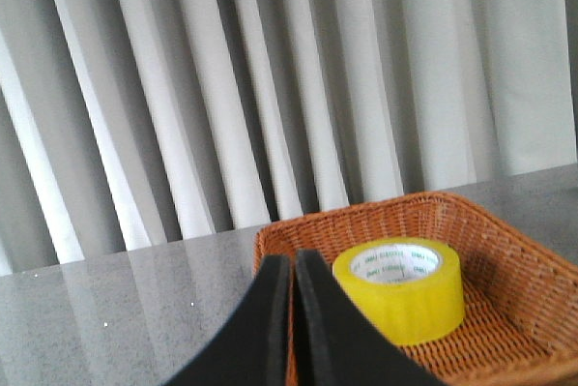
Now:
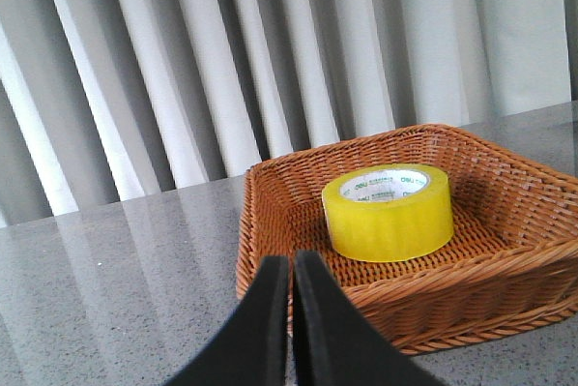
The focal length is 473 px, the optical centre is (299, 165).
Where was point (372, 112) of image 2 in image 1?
[380, 168]
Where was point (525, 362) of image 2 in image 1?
out of view
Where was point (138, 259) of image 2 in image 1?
[145, 322]
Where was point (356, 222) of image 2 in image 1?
[367, 304]
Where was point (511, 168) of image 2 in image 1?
[522, 252]
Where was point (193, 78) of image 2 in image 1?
[204, 131]
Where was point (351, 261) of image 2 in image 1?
hidden
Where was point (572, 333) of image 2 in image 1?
out of view
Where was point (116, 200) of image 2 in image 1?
[122, 248]
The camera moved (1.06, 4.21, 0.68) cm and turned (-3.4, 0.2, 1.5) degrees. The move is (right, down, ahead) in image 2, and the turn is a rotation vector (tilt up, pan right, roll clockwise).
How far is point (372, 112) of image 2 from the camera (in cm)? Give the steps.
Same point in image 1: (380, 168)
Lens distortion: small
With the camera's turn undone = (380, 168) rotated by (3.4, -0.2, -1.5) degrees = (378, 138)
Shift in y = 138 - 112 = 26 px
Pixels from centre = 138 - 165 = -27 px
Depth = (focal length * move down - pixels from centre * move ahead) / shift = (473 * 4.21 - (-27) * 0.68) / 26 = (1991.33 - (-18.36)) / 26 = 2009.69 / 26 = 77.3 cm
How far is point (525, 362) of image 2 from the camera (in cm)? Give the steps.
Same point in image 1: out of view, so can't triangulate
Estimated depth ≈ 27.8 cm
